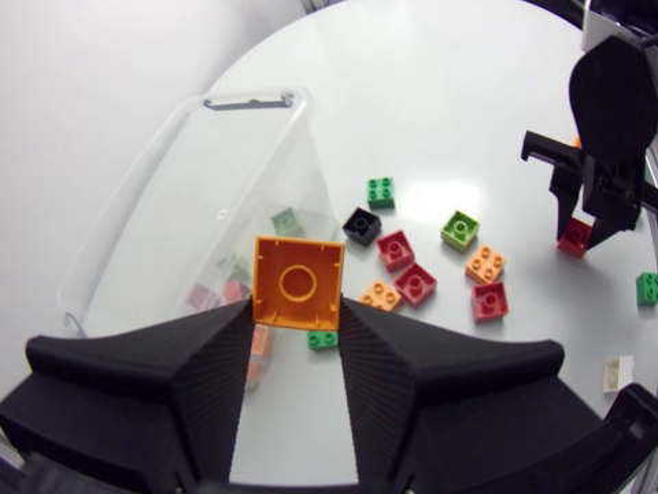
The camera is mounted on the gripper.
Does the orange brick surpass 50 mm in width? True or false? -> false
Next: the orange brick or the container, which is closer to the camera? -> orange brick
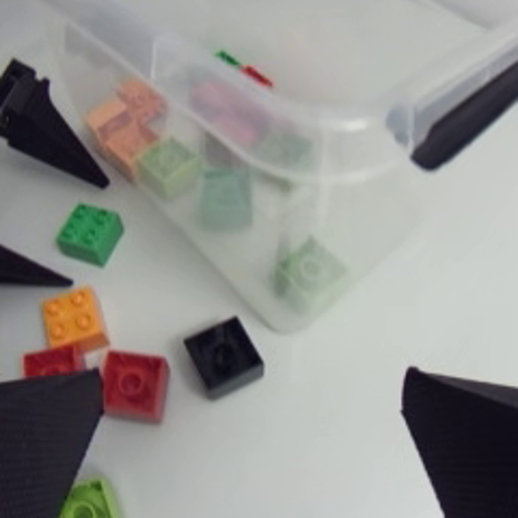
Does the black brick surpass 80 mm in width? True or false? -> false
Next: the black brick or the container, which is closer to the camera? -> container
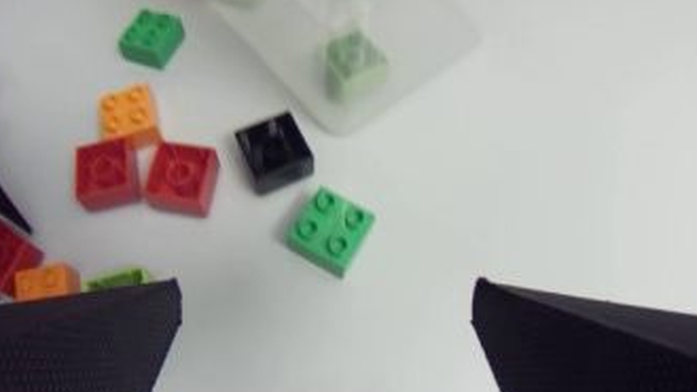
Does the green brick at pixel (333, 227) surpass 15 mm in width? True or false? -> true
